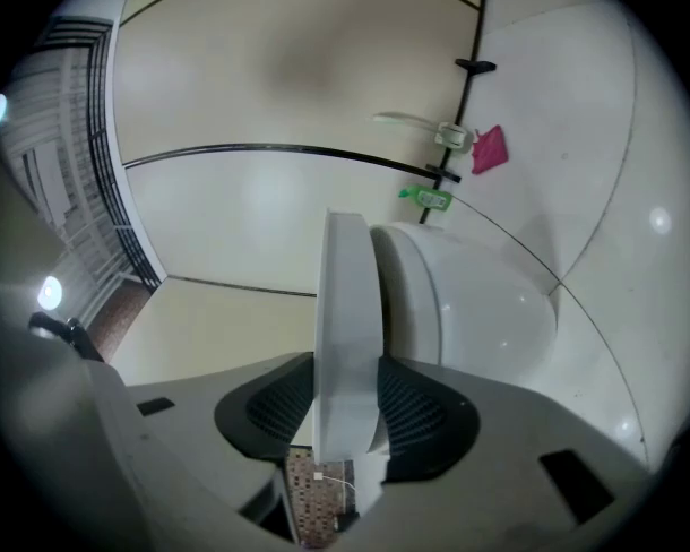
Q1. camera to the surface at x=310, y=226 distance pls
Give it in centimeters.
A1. 81.6cm

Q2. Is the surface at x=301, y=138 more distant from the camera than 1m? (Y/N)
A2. N

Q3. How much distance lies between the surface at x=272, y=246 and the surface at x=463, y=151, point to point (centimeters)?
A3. 99.4cm

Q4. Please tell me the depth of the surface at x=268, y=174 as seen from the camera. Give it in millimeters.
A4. 627mm

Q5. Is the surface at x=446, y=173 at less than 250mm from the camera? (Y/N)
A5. N

